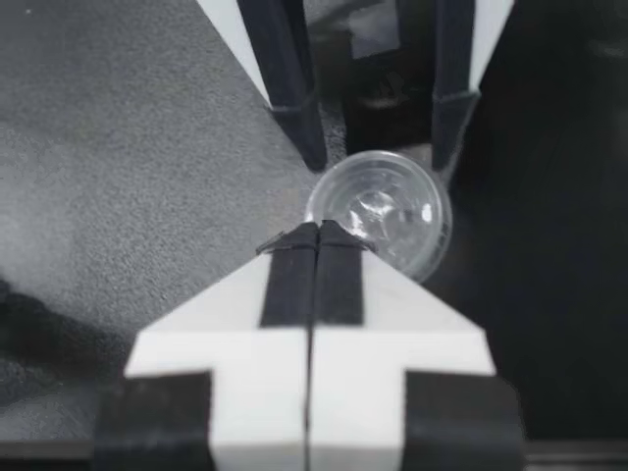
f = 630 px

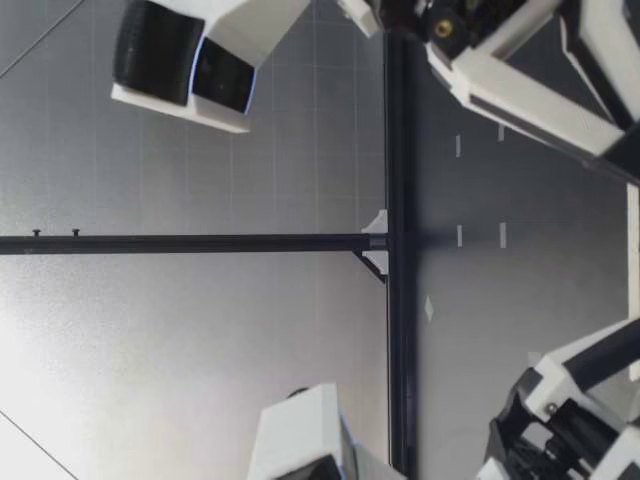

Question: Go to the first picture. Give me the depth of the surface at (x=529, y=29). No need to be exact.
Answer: The surface at (x=529, y=29) has a depth from the camera of 23 cm.

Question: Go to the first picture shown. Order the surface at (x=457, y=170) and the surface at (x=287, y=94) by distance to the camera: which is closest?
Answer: Depth-wise, of the surface at (x=457, y=170) and the surface at (x=287, y=94), the nearer is the surface at (x=287, y=94).

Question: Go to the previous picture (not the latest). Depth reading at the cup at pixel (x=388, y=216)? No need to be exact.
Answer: The estimated depth of the cup at pixel (x=388, y=216) from the camera is 20 cm.

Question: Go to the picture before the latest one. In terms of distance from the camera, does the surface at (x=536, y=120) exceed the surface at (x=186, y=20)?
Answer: No.

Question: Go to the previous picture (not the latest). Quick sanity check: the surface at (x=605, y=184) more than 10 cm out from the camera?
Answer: Yes.

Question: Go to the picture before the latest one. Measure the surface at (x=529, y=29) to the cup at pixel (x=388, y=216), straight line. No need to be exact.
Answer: The surface at (x=529, y=29) and the cup at pixel (x=388, y=216) are 9 cm apart.

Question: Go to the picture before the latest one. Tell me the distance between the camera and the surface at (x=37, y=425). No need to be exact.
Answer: Measured from the camera, the surface at (x=37, y=425) is 26 cm away.

